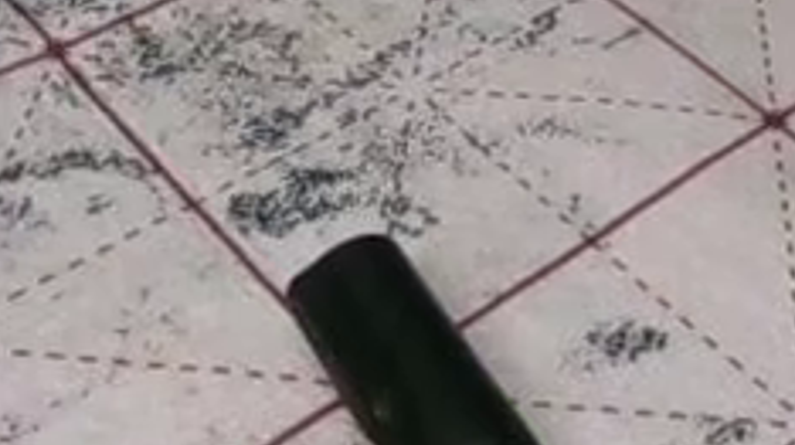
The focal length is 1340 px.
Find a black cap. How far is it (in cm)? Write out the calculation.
Position in the image: (405, 368)
Endpoints: (354, 410), (459, 336)
Size in the image = sqrt((459 - 354)^2 + (410 - 336)^2) = 128 px
Actual size: about 1.9 cm
Distance from the camera = focal length * actual size / size in the image = 1340 * 1.9 / 128 = 19.9 cm
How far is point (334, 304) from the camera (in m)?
0.205
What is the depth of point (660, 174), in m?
0.249
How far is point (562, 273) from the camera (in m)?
0.230
